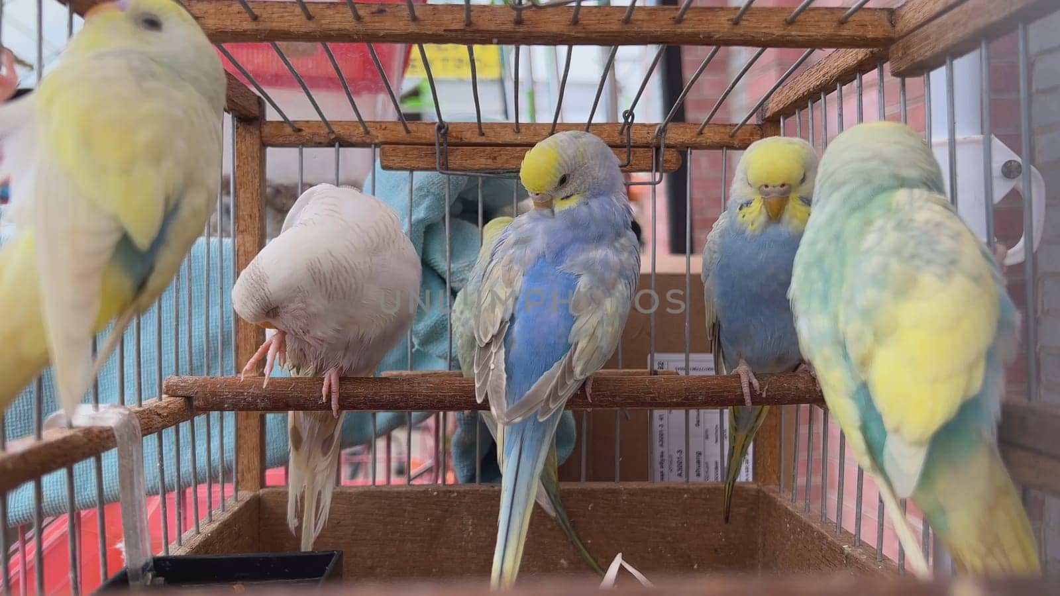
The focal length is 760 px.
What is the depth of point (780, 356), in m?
0.36
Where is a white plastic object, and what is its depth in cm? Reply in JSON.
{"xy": [125, 479], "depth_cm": 23.3}
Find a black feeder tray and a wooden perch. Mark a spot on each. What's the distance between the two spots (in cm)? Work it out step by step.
Black feeder tray: at (240, 571), depth ≈ 28.5 cm
Wooden perch: at (466, 393), depth ≈ 31.1 cm
Offset in the image plane ≈ 10.4 cm
Depth offset = 31.1 − 28.5 = 2.6 cm
Straight-line distance = √(offset in the image plane² + depth offset²) = √(10.4² + 2.6²) = 10.7 cm
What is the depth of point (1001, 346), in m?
0.20
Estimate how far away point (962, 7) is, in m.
0.25
